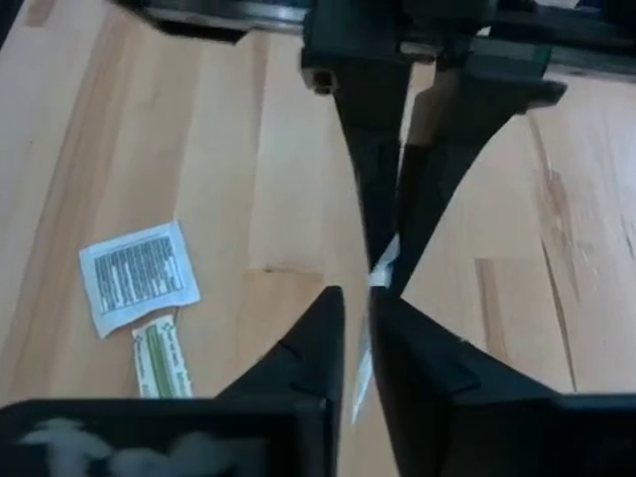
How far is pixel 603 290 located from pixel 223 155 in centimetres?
24.1

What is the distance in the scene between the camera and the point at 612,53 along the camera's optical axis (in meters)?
0.119

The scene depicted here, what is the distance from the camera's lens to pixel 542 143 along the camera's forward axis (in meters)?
0.288

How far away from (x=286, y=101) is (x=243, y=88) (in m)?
0.032

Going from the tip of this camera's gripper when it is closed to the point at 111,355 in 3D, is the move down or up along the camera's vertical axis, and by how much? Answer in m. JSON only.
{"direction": "down", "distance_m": 0.041}

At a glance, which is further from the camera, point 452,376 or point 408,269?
point 408,269

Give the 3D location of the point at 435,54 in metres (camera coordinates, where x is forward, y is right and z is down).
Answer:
(0.126, 0.034, -0.054)

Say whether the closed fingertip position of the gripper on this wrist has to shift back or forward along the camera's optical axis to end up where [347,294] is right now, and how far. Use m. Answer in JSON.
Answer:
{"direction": "forward", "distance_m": 0.128}

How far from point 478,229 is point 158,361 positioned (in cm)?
19.3

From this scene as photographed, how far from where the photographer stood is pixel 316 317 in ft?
0.281

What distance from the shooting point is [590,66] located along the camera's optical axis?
121 mm

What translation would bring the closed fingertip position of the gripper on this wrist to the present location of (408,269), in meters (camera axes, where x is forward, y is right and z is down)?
(0.033, 0.018, -0.008)

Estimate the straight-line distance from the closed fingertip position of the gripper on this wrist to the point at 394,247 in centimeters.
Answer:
3.5

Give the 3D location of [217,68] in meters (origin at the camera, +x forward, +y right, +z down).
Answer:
(0.304, -0.071, -0.120)

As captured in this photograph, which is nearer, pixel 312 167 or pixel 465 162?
pixel 465 162

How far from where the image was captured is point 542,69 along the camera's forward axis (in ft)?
0.379

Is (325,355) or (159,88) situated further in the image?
(159,88)

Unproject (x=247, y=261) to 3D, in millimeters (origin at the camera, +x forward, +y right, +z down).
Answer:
(243, -40, 13)

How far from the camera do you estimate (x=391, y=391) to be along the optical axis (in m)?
0.085

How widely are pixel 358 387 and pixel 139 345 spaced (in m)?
0.113

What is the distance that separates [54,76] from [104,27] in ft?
0.179

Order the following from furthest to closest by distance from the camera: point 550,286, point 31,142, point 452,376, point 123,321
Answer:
point 31,142 > point 550,286 > point 123,321 > point 452,376

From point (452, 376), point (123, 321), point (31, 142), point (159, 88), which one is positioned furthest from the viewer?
point (159, 88)

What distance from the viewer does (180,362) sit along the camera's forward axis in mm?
218

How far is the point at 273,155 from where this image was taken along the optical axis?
274 mm

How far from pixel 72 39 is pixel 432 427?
35.6 cm

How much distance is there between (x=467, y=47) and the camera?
118 mm
